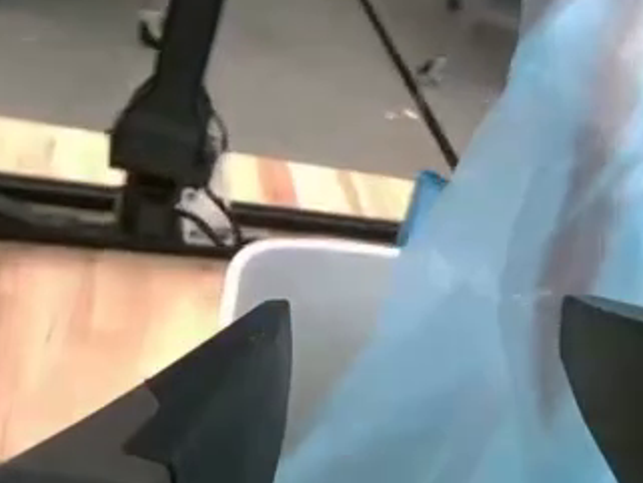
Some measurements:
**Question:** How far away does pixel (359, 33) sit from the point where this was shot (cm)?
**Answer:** 324.4 cm.

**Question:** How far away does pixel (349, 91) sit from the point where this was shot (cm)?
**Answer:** 275.9 cm.

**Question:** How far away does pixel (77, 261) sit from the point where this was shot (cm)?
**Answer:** 61.3 cm.

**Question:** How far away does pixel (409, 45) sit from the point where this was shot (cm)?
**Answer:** 335.5 cm.

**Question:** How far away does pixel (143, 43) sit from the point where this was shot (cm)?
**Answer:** 247.3 cm.

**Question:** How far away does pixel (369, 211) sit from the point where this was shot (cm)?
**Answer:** 81.7 cm.

